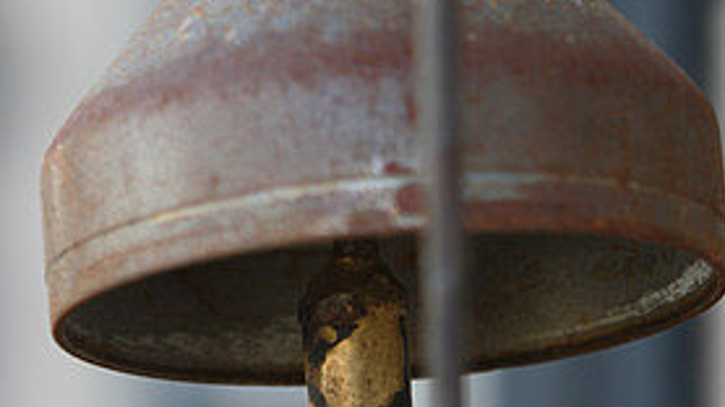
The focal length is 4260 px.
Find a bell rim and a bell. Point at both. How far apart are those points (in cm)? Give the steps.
Bell rim: pixel (392, 225), depth ≈ 68.1 cm
Bell: pixel (319, 134), depth ≈ 68.8 cm
Gap across the image ≈ 1.9 cm
Depth gap = 68.8 − 68.1 = 0.7 cm
Straight-line distance = √(gap across the image² + depth gap²) = √(1.9² + 0.7²) = 2.0 cm
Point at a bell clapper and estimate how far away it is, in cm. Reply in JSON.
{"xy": [358, 366], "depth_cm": 74.8}
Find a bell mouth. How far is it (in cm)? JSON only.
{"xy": [272, 283], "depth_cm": 83.0}
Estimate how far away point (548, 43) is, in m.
0.706
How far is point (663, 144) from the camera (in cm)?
71.4
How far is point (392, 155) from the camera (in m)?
0.685
